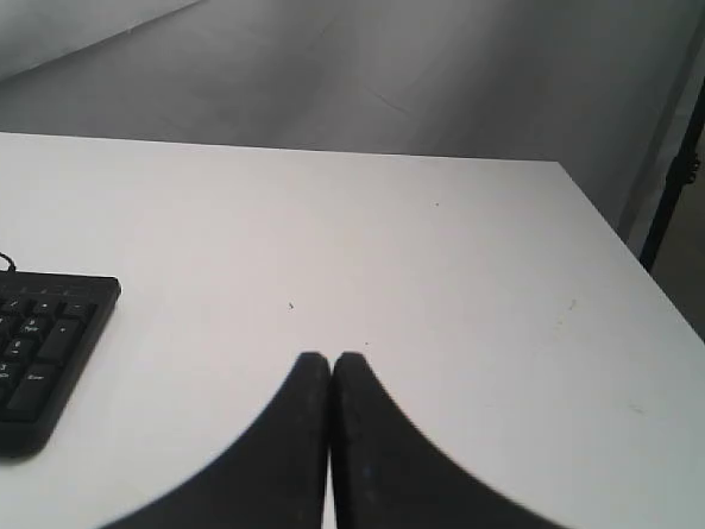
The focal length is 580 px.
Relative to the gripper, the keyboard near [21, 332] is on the left.
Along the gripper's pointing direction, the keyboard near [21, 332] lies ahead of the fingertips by 22.0 cm.
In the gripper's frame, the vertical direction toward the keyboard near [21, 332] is down.
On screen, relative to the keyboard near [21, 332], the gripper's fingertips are lower.
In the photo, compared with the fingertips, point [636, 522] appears lower.
